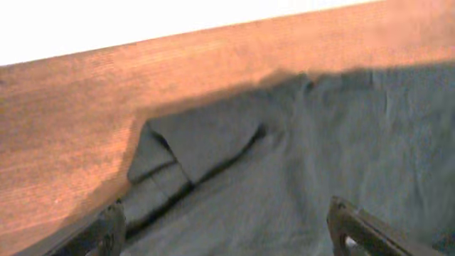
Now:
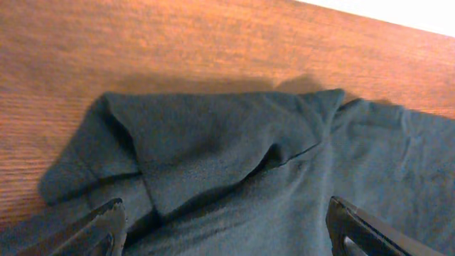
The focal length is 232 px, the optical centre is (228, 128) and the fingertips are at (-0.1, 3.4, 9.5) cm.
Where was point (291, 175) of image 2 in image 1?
[275, 143]
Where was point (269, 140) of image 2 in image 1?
[253, 123]
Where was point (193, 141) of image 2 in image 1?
[200, 136]
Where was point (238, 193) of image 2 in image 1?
[239, 160]
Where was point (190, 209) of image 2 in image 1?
[210, 175]
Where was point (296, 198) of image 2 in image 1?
[286, 158]
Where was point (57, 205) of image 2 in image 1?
[137, 184]
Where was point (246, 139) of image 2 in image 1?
[234, 126]
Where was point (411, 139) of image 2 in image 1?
[388, 92]
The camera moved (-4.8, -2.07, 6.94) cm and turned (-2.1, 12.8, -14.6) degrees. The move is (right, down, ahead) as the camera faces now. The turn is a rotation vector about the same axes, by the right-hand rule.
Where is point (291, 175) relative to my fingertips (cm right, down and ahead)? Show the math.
In image 1: (275, 143)
Lens distortion: small
Without the rotation = (275, 143) rotated by (2.1, -12.8, 14.6) degrees = (219, 139)
Parallax in x = 219 - 291 = -72 px
Pixels from centre = 219 - 228 = -9 px
Depth = (focal length × move right - pixels from centre × move ahead) / parallax = (232 × (-4.8) - (-9) × 6.94) / (-72) = (-1113.6 - (-62.46)) / (-72) = -1051.14 / (-72) = 14.6 cm
Right of the camera = (x - centre x) × depth / focal length = (291 - 228) × 14.6 / 232 = 4.0 cm
Down from the camera = (y - centre y) × depth / focal length = (175 - 128) × 14.6 / 232 = 3.0 cm
From the fingertips = (right, down, depth) - fingertips = (4.0, 3.0, 14.6) - (-0.1, 3.4, 9.5) = (4.1, -0.4, 5.1) cm
Between the fingers? no
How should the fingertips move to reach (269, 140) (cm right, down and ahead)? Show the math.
In image 1: (253, 123)
Lens distortion: small
Without the rotation = (253, 123) rotated by (2.1, -12.8, 14.6) degrees = (203, 114)
Parallax in x = 203 - 269 = -66 px
Pixels from centre = 203 - 228 = -25 px
Depth = (focal length × move right - pixels from centre × move ahead) / parallax = (232 × (-4.8) - (-25) × 6.94) / (-66) = (-1113.6 - (-173.5)) / (-66) = -940.1 / (-66) = 14.2 cm
Right of the camera = (x - centre x) × depth / focal length = (269 - 228) × 14.2 / 232 = 2.5 cm
Down from the camera = (y - centre y) × depth / focal length = (140 - 128) × 14.2 / 232 = 0.7 cm
From the fingertips = (right, down, depth) - fingertips = (2.5, 0.7, 14.2) - (-0.1, 3.4, 9.5) = (2.6, -2.7, 4.7) cm
Between the fingers? no
